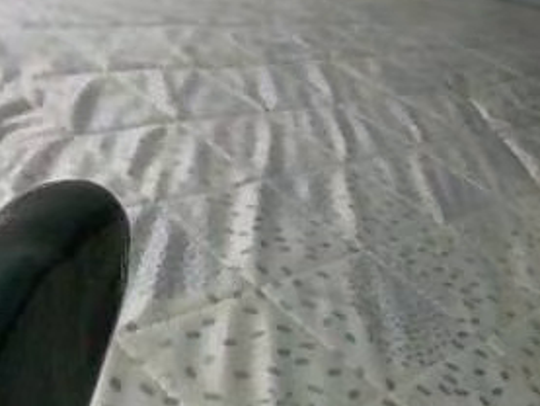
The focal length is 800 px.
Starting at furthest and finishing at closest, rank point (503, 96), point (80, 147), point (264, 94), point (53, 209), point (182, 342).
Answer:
point (503, 96) > point (264, 94) > point (80, 147) > point (182, 342) > point (53, 209)

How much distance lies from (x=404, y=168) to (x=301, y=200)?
0.446 ft

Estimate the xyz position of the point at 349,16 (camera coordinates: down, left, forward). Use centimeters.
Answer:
(-24.7, -10.7, 104.1)

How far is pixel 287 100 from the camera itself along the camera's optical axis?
2.420 feet

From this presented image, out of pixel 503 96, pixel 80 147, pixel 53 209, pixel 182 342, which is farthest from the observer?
pixel 503 96

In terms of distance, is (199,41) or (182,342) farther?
(199,41)

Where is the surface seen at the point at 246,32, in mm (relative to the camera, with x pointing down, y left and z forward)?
(-188, 25, 875)

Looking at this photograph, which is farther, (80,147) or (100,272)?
(80,147)

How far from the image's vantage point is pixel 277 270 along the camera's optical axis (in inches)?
19.39

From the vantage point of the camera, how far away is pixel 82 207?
9.3 centimetres

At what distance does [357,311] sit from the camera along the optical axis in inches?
18.66

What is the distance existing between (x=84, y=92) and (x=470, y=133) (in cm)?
37.7

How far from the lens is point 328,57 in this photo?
0.874 meters

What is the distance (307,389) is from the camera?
40.6 cm

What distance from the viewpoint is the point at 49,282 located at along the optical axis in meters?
0.077

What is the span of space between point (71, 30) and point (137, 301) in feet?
1.309

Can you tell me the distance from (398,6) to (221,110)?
573 millimetres

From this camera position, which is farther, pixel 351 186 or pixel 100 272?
pixel 351 186

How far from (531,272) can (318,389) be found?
0.790 ft

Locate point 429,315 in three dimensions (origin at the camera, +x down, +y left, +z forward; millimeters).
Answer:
(70, -100, 491)

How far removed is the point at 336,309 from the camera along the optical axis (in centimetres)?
47.1

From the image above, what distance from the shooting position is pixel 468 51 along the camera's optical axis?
41.25 inches

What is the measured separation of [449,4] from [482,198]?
0.664 meters
